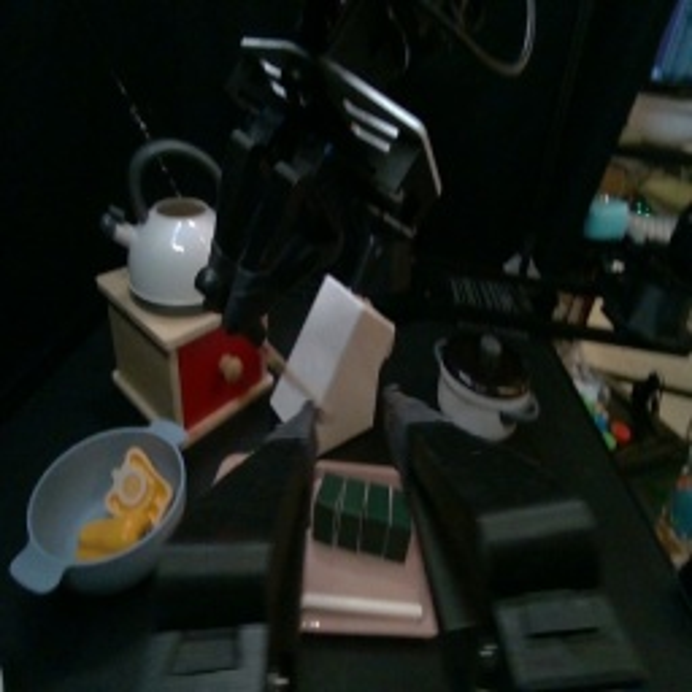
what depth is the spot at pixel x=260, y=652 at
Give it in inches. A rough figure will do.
3 in.
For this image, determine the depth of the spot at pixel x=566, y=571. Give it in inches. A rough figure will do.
3 in.
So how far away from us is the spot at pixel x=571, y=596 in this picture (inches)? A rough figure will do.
3 in.
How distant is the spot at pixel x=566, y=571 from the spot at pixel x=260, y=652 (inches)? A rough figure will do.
2 in.
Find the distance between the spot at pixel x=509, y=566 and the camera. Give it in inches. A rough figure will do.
3 in.
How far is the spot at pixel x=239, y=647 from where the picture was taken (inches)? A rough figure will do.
3 in.
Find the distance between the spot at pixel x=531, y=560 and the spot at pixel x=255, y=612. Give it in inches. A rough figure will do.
2 in.
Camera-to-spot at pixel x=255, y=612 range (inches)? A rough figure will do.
3 in.
